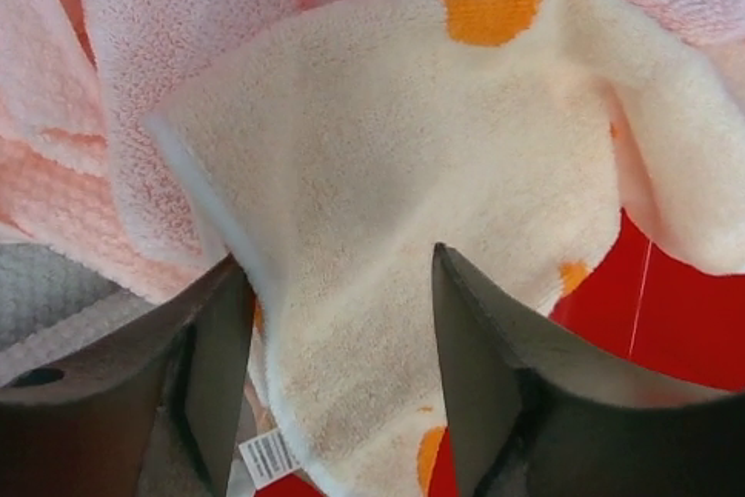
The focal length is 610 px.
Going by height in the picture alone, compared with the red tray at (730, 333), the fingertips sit higher.
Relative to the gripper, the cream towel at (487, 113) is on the right.
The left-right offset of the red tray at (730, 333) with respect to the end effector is 166 millimeters to the right.
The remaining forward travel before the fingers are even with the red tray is 34 millimeters.
